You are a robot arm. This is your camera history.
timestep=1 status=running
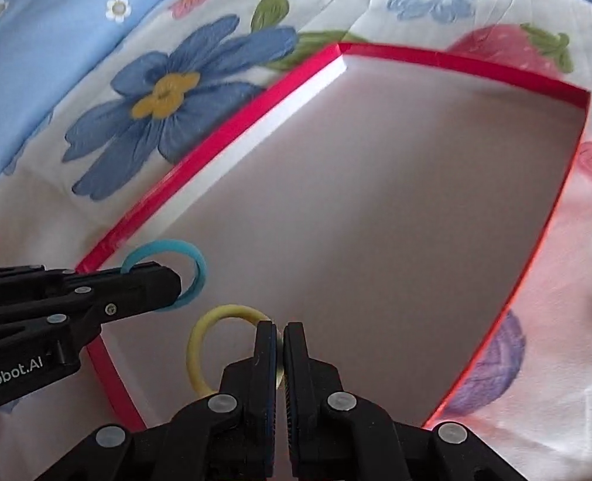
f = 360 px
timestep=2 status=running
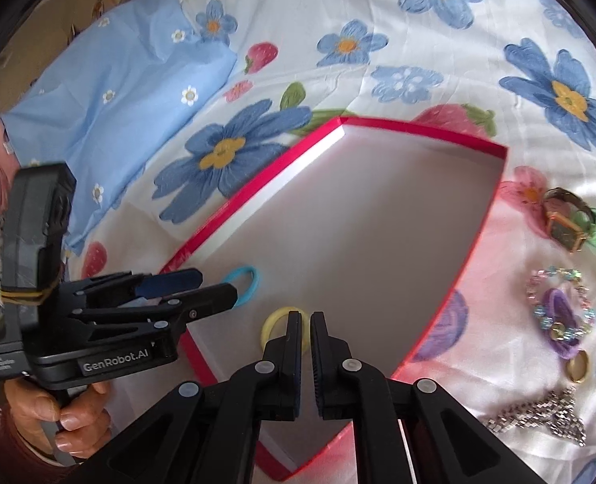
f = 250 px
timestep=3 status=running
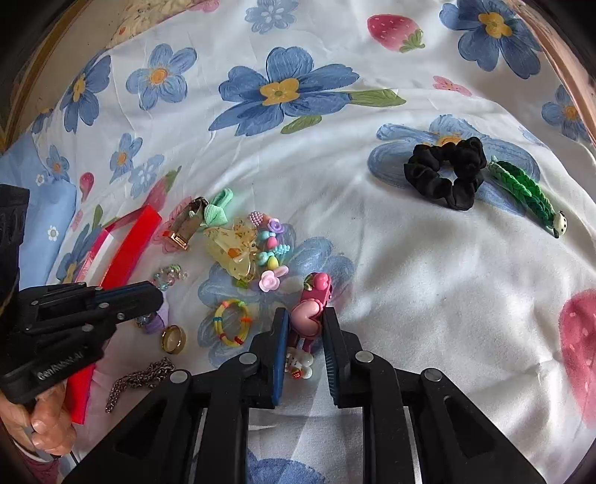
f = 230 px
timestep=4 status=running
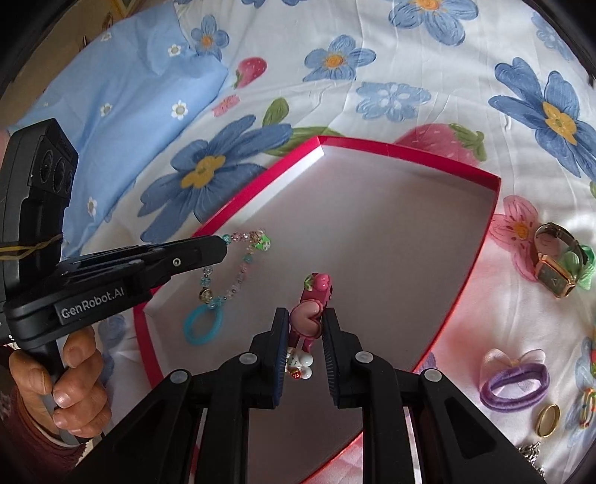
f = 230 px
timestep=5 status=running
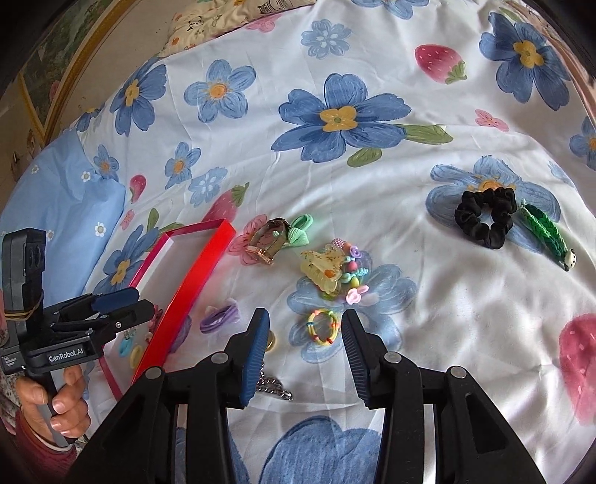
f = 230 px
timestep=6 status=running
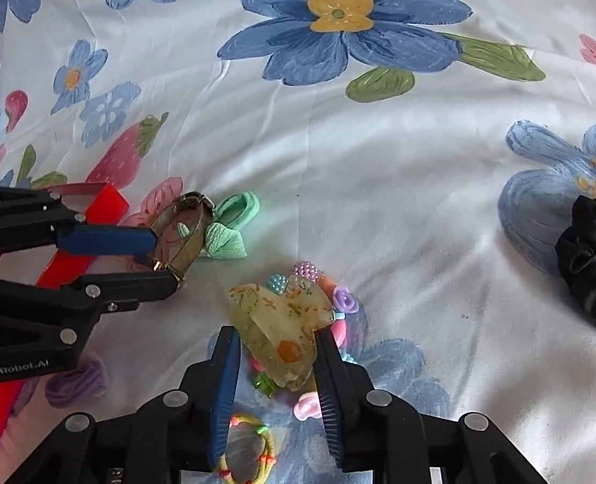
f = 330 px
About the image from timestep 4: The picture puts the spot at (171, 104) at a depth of sixteen inches.
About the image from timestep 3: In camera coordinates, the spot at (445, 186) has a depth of five inches.
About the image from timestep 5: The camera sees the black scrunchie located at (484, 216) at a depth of six inches.
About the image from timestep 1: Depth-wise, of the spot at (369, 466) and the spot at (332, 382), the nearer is the spot at (369, 466).
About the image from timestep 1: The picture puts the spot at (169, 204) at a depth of nine inches.
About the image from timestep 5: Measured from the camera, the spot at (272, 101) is seventeen inches away.
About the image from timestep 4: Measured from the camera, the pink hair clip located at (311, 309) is five inches away.
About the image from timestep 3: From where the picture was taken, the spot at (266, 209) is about seven inches away.
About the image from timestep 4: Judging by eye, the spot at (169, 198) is twelve inches from the camera.
